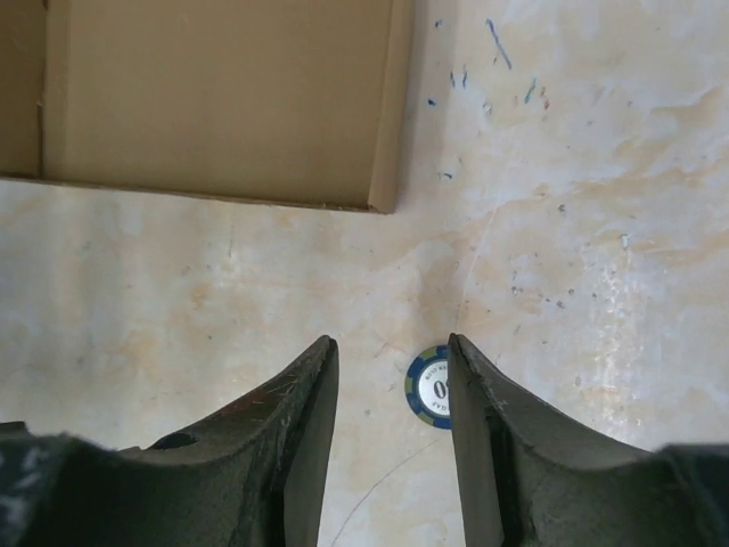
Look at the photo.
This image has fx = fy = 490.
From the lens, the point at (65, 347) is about 28.5 centimeters away.
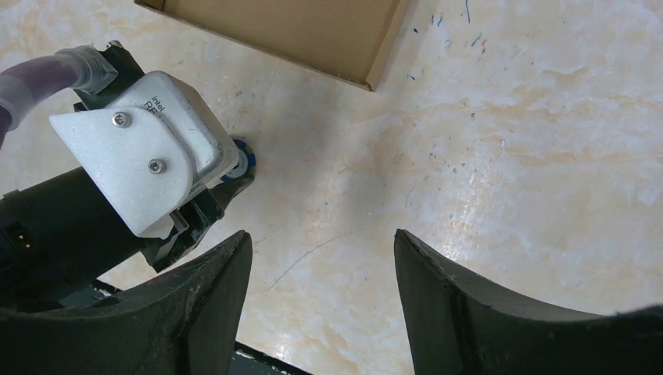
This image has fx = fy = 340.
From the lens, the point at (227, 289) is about 11.0 centimeters away.
